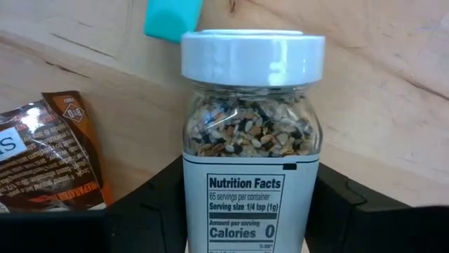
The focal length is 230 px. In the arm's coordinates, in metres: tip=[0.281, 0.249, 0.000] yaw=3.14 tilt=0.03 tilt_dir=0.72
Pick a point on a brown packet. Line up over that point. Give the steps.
Brown packet: pixel (48, 152)
Going straight down, the gripper lands at: (245, 164)
Offset right in the image ≈ -0.073 m
Offset up in the image ≈ 0.018 m
Image right, in the arm's axes = (cos(yaw), sin(yaw)) = (cos(3.14), sin(3.14)) = (-1.000, 0.002)
Image up, in the arm's axes = (-sin(yaw), cos(yaw)) = (-0.002, -1.000)
Move = offset right * image right + offset up * image up = -0.073 * (-1.000, 0.002) + 0.018 * (-0.002, -1.000) = (0.073, -0.018) m
Target = tip + move = (0.281, 0.249) + (0.073, -0.018) = (0.354, 0.231) m
Length of the move = sqrt(0.073^2 + (-0.018)^2) = 0.075 m
Lined up before the move (within 0.02 m)? 0.075 >= 0.02, so no
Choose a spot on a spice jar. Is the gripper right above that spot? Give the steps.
Spice jar: pixel (250, 140)
Going straight down, the gripper lands at: (245, 164)
Offset right in the image ≈ -0.002 m
Offset up in the image ≈ 0.030 m
Image right, in the arm's axes = (cos(yaw), sin(yaw)) = (cos(3.14), sin(3.14)) = (-1.000, 0.002)
Image up, in the arm's axes = (-sin(yaw), cos(yaw)) = (-0.002, -1.000)
Move = offset right * image right + offset up * image up = -0.002 * (-1.000, 0.002) + 0.030 * (-0.002, -1.000) = (0.002, -0.030) m
Target = tip + move = (0.281, 0.249) + (0.002, -0.030) = (0.283, 0.219) m
Length of the move = sqrt(0.002^2 + (-0.030)^2) = 0.030 m
Lined up (within 0.02 m)? 0.030 >= 0.02, so no
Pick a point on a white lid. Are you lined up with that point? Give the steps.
White lid: pixel (253, 52)
Going straight down, the gripper lands at: (245, 164)
Offset right in the image ≈ -0.002 m
Offset up in the image ≈ 0.053 m
Image right, in the arm's axes = (cos(yaw), sin(yaw)) = (cos(3.14), sin(3.14)) = (-1.000, 0.002)
Image up, in the arm's axes = (-sin(yaw), cos(yaw)) = (-0.002, -1.000)
Move = offset right * image right + offset up * image up = -0.002 * (-1.000, 0.002) + 0.053 * (-0.002, -1.000) = (0.002, -0.053) m
Target = tip + move = (0.281, 0.249) + (0.002, -0.053) = (0.283, 0.196) m
Length of the move = sqrt(0.002^2 + (-0.053)^2) = 0.053 m
Lined up (within 0.02 m)? 0.053 >= 0.02, so no
